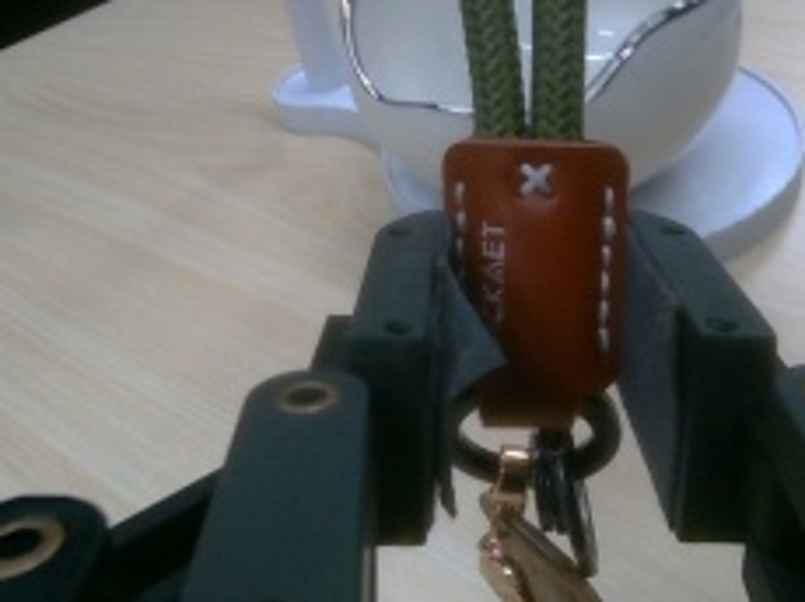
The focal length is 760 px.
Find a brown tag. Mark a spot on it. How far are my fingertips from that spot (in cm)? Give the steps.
Where the fingertips would meet: pixel (520, 268), depth ≈ 11.2 cm
Brown tag: pixel (537, 190), depth ≈ 8.0 cm
Forward = object depth − fingertip depth = 8.0 − 11.2 = -3.2 cm
Right of the fingertips ≈ -0.1 cm
Down from the fingertips ≈ -1.0 cm
Total distance = √(forward² + right² + down²) = √((-3.2)² + (-0.1)² + (-1.0)²) = 3.4 cm
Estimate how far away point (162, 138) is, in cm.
39.2
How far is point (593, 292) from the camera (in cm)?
8.4
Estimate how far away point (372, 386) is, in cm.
6.6
